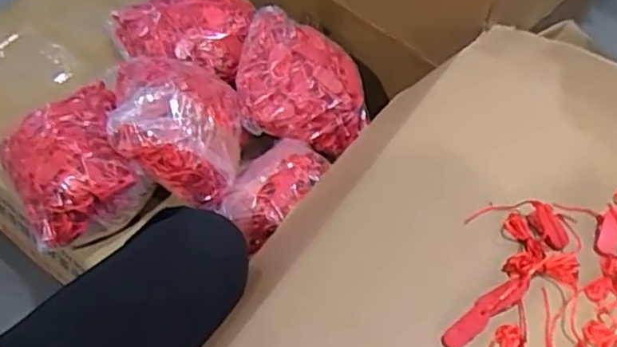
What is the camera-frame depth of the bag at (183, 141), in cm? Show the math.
Edge pixels: (186, 61), (186, 203)
Physical size parallel to the image plane: about 18.6 cm
Size in the image = 203 - 61 = 142 px
Focal length: about 630 px
Distance = focal length * physical size / size in the image = 630 * 18.6 / 142 = 82.5 cm
